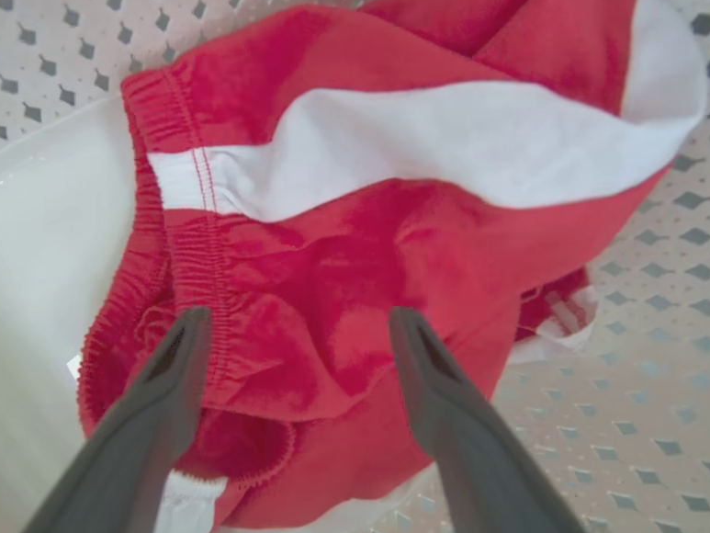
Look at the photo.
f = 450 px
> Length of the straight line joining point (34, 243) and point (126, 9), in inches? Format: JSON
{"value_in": 3.9}
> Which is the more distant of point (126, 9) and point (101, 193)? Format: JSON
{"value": "point (101, 193)"}
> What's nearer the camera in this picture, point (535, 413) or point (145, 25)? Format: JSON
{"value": "point (145, 25)"}
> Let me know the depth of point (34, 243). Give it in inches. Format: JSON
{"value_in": 6.6}
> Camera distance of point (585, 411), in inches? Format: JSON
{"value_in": 6.3}
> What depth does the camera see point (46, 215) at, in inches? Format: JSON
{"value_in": 6.6}
